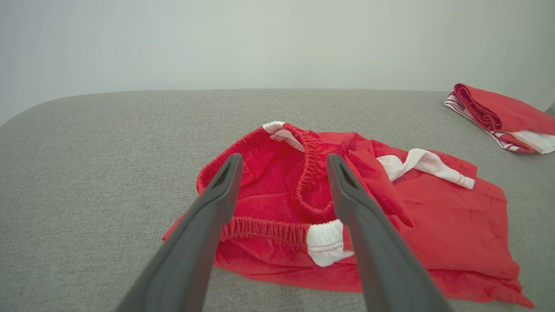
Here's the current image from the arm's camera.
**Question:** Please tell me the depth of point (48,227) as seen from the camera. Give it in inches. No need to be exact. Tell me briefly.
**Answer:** The camera is separated from point (48,227) by 6 in.

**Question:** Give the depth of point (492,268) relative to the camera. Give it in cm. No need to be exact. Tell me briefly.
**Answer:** The estimated depth of point (492,268) from the camera is 15 cm.

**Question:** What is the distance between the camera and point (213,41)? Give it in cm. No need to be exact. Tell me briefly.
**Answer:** Point (213,41) appears at a camera distance of 42 cm.

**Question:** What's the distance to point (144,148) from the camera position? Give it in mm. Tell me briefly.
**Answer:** Along the camera's viewing axis, point (144,148) is 221 mm out.

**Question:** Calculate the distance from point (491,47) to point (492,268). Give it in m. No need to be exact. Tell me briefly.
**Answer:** A straight line from point (491,47) to point (492,268) would be 0.69 m long.

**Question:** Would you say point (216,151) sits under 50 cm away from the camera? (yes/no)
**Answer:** Yes.

